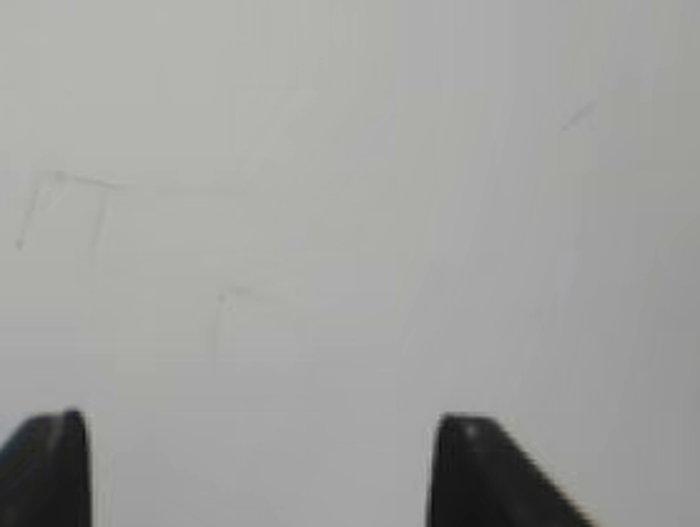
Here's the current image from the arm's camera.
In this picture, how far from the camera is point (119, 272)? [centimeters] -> 41.6
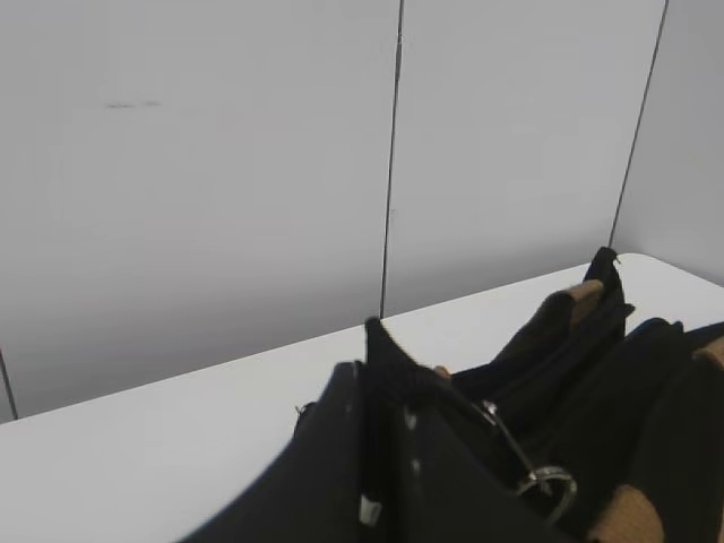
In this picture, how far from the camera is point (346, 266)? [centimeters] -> 66.6
